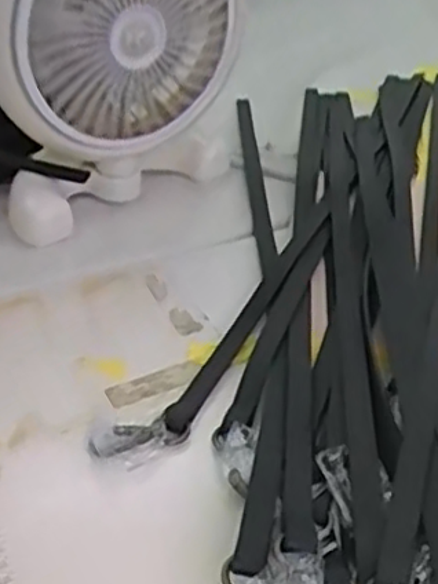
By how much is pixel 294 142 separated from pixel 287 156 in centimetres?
3.9

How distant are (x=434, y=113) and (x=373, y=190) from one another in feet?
0.854

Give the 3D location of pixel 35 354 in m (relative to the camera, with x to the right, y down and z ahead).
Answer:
(-0.125, 0.043, 0.551)

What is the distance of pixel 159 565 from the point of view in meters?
0.389

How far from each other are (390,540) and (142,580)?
120mm

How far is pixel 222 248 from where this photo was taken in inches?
25.41

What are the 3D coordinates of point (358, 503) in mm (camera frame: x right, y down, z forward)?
(71, 108, 413)

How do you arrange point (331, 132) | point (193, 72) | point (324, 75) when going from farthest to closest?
1. point (324, 75)
2. point (331, 132)
3. point (193, 72)

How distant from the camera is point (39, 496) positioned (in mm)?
435

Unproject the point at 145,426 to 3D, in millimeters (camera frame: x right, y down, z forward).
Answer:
(-43, 78, 471)

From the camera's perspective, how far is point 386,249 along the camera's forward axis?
0.624m

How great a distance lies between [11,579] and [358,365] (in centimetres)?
24.1

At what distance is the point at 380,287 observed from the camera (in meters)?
0.569

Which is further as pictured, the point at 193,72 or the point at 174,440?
the point at 193,72

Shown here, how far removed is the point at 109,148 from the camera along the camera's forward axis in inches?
27.99

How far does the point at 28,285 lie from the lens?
2.018ft

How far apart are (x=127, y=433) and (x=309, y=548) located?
0.137 metres

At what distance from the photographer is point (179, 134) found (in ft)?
2.430

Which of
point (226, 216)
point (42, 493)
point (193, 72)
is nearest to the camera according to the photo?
point (42, 493)

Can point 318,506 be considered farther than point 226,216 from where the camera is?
No

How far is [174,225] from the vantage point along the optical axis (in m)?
0.676

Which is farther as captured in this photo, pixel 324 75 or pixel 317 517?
pixel 324 75

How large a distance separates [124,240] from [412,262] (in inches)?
8.82
